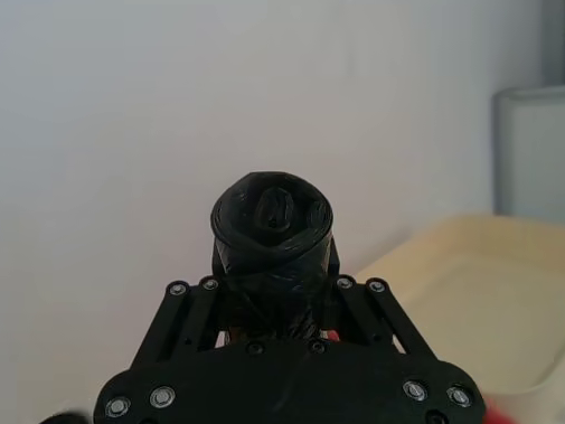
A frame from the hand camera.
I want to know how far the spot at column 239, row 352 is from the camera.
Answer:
about 11 centimeters
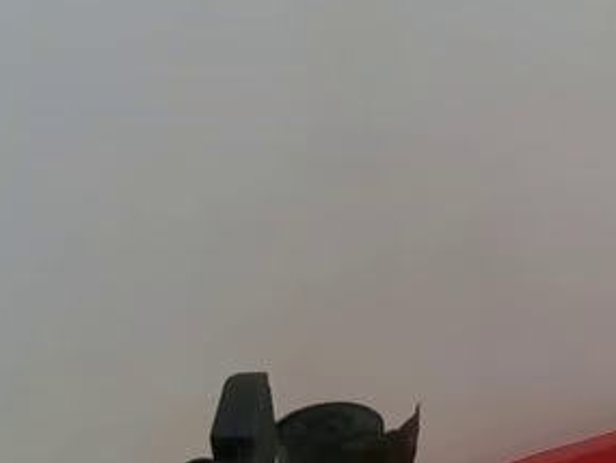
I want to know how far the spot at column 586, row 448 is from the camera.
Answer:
about 49 centimeters
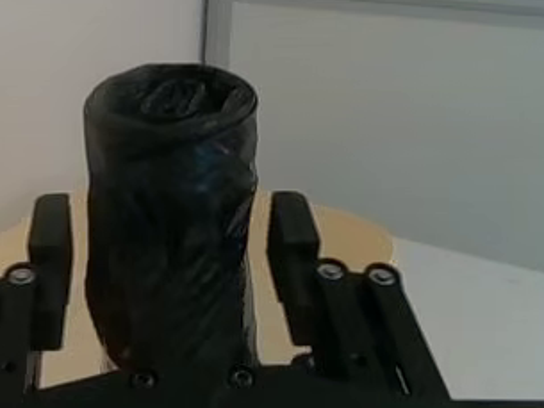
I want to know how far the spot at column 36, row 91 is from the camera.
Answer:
about 56 centimeters
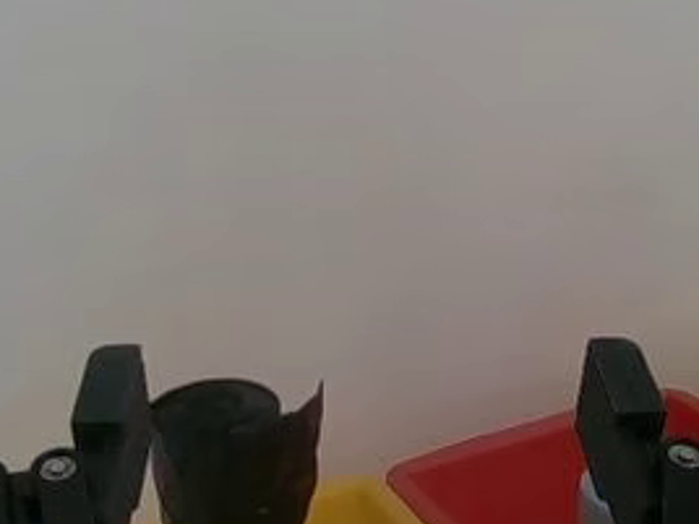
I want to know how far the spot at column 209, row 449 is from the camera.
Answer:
about 34 centimeters
